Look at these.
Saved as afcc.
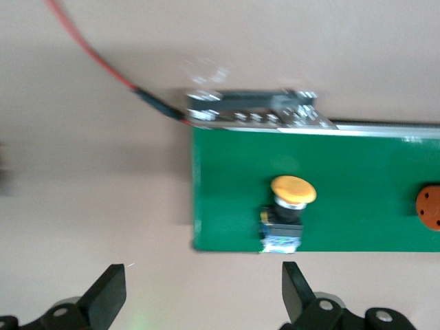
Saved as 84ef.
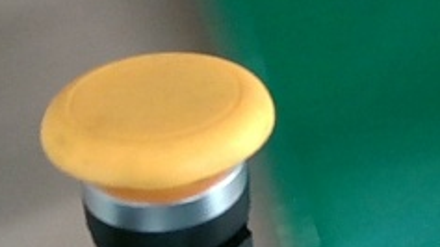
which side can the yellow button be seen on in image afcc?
right
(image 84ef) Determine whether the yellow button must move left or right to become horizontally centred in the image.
right
